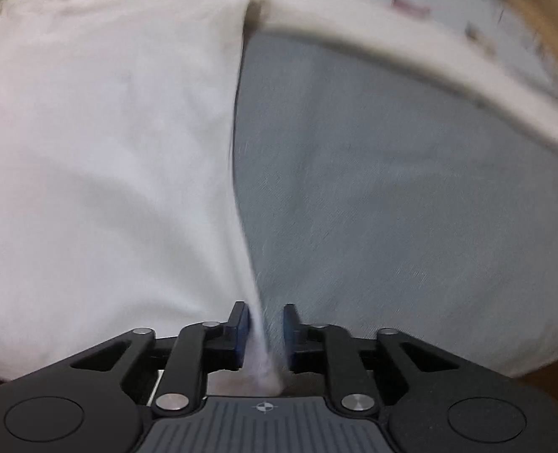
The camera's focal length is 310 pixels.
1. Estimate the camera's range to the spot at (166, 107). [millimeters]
216 millimeters
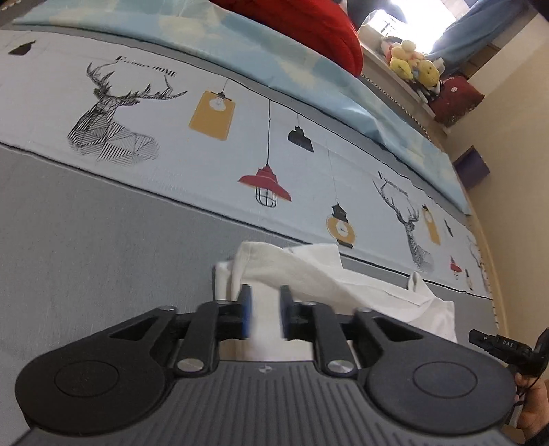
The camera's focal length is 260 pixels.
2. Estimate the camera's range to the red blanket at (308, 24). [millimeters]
517 millimeters
